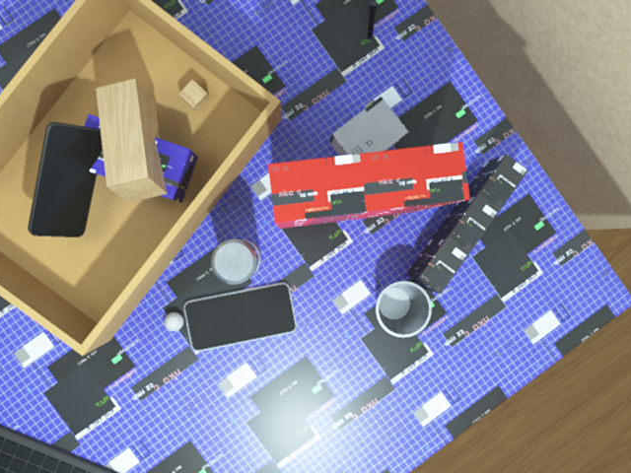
Work out how far the phone at 240,316 is from the camera's viewpoint.
(1) 170 cm
(2) 48 cm
(3) 25 cm
(4) 90 cm
-> 4
Find the distance between the can at 236,260 and the camera.
(1) 133 cm
(2) 77 cm
-> 2
need distance the cup at 403,308 to the box at 369,131
(1) 25 cm
(2) 72 cm
(3) 121 cm
(4) 42 cm
-> 1
